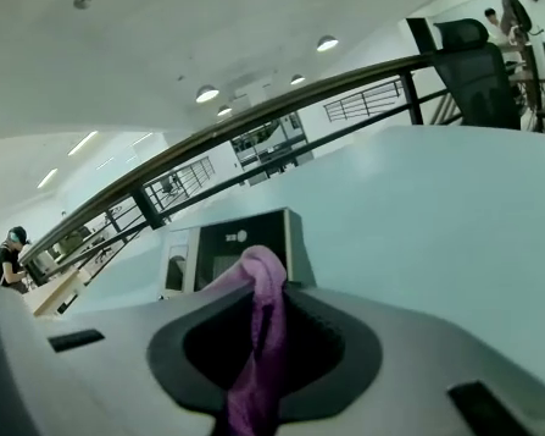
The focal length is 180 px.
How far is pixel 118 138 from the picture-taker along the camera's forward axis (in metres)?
3.562

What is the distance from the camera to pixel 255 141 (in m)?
6.525

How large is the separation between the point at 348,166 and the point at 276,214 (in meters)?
0.390

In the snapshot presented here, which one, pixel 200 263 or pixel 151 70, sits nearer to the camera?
pixel 200 263

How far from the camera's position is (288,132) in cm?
644.1

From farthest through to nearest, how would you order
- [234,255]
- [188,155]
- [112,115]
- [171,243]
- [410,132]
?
[112,115], [188,155], [410,132], [171,243], [234,255]

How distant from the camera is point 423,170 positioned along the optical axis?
277 millimetres

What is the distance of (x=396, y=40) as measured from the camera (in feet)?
7.658

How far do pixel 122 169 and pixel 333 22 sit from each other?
20.901ft

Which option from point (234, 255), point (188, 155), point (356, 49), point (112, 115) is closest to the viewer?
point (234, 255)

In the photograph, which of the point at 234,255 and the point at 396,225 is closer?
the point at 234,255

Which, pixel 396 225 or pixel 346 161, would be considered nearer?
pixel 396 225

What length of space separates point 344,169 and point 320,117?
250.75 inches

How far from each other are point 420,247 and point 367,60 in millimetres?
5297

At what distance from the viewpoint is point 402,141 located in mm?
431

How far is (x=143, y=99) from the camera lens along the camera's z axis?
271.8 cm

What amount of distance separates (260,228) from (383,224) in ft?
0.587

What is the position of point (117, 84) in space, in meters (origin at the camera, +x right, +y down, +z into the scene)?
(-2.649, -2.129, 2.005)

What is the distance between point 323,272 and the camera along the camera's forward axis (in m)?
0.208

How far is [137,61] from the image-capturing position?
2.049 meters

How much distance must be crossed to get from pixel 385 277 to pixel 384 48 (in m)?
5.113

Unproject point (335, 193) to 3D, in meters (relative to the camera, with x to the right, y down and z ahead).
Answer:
(0.128, -0.047, 0.356)

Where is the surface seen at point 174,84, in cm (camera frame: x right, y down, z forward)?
(-229.2, -300.4, 323.9)
